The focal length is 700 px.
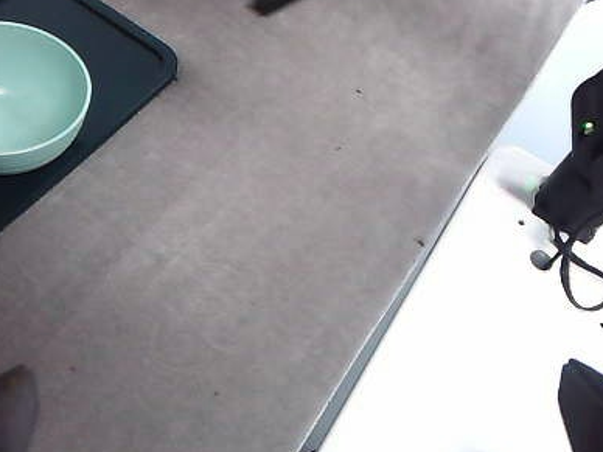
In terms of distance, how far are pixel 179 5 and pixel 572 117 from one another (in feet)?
1.171

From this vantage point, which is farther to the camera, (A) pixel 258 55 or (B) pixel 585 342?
(A) pixel 258 55

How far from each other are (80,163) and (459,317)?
0.310 m

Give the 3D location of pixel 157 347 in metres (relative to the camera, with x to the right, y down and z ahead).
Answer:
(-0.096, 0.081, 0.471)

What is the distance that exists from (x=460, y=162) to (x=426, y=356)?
7.66 inches

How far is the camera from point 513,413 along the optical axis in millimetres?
508

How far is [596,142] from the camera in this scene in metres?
0.514

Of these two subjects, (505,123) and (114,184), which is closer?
(114,184)

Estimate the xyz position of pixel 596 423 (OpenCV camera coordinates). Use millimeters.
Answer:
(44, 30, 107)

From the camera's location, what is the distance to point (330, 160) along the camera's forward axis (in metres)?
0.591

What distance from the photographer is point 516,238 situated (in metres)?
0.592

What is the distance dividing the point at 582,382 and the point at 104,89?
52.0 centimetres

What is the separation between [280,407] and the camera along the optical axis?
1.543 feet

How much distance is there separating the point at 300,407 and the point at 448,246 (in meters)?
0.188

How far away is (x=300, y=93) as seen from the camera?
0.623 m

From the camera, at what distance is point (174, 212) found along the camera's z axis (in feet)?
1.736

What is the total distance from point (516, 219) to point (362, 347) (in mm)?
193

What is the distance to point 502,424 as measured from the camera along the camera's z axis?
50.1 cm

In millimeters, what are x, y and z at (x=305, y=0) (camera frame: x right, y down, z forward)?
(4, -222, 691)

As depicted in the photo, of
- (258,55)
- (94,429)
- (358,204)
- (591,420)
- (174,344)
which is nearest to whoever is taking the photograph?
(591,420)

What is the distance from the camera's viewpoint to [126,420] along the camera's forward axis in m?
0.443

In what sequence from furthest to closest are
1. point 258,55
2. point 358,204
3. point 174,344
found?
point 258,55, point 358,204, point 174,344
